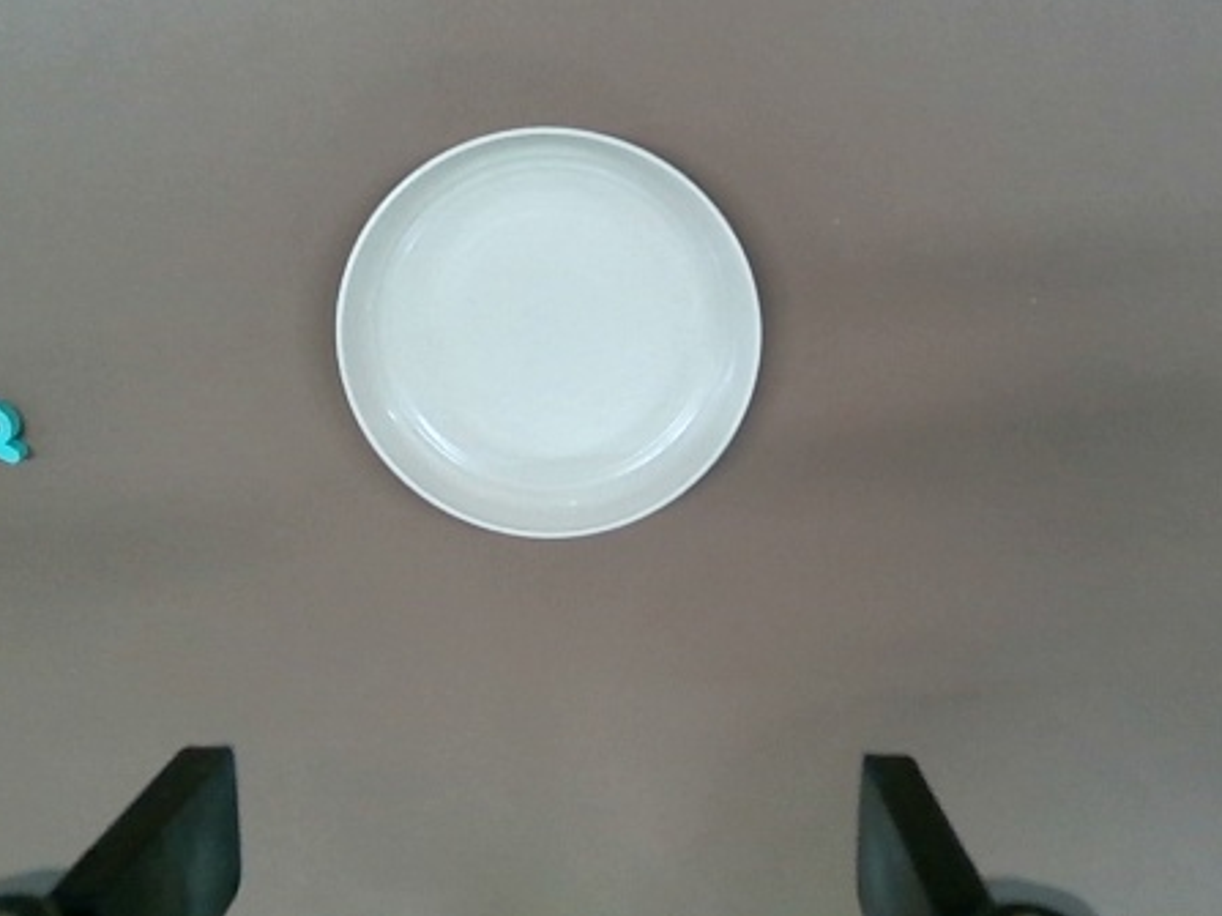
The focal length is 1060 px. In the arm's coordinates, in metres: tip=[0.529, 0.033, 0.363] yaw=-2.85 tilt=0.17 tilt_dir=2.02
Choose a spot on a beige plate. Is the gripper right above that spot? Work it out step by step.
Beige plate: at (553, 337)
Going straight down, the gripper lands at: (576, 309)
Offset right in the picture ≈ -0.011 m
Offset up in the picture ≈ -0.013 m
Picture right, in the arm's axes = (cos(yaw), sin(yaw)) = (cos(-2.85), sin(-2.85)) = (-0.958, -0.287)
Picture up, in the arm's axes = (-sin(yaw), cos(yaw)) = (0.287, -0.958)
Move = offset right · picture right + offset up · picture up = -0.011 · (-0.958, -0.287) + (-0.013) · (0.287, -0.958) = (0.007, 0.016) m
New position = tip + move = (0.529, 0.033) + (0.007, 0.016) = (0.536, 0.049) m
Distance to move = √(0.007² + 0.016²) = 0.017 m
Lined up (within 0.02 m)? 0.017 < 0.02, so yes
